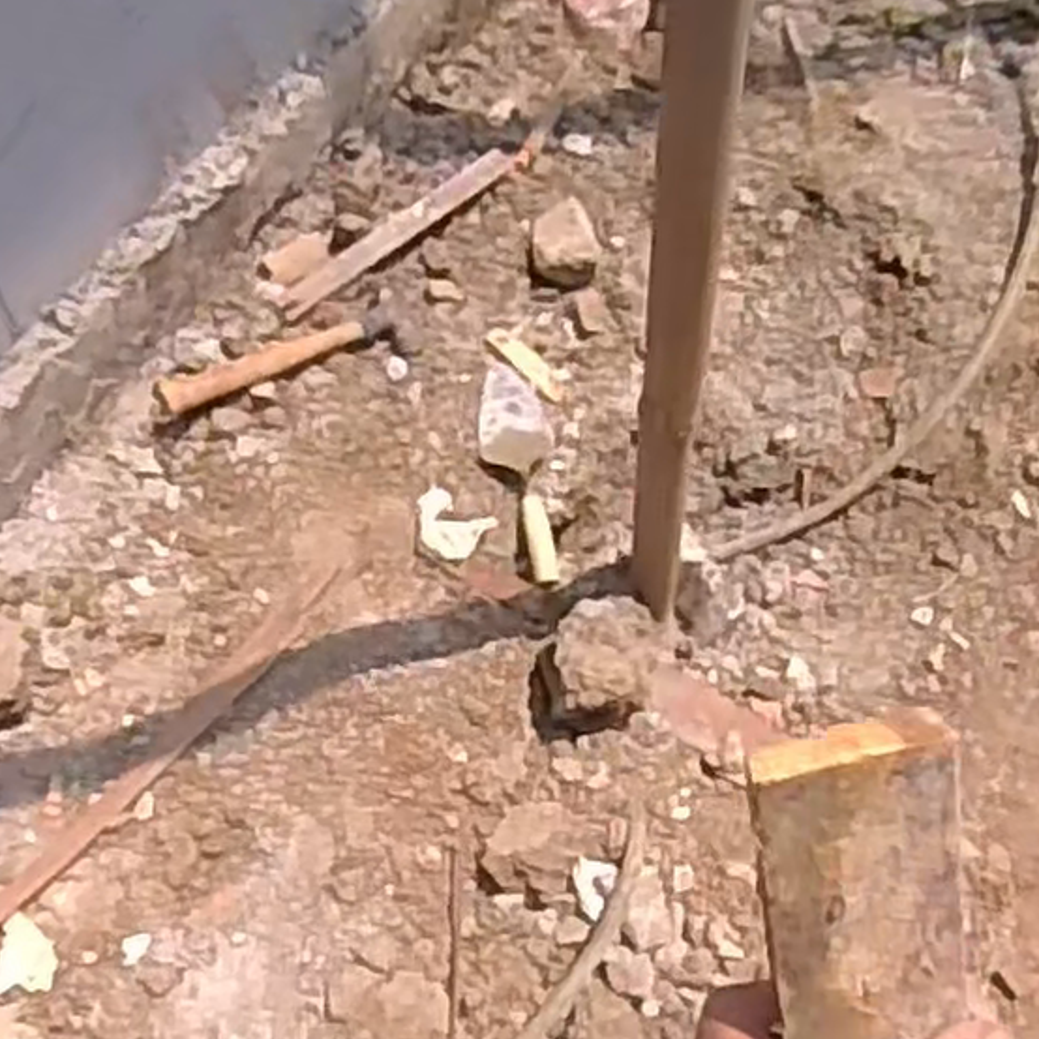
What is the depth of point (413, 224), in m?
1.74
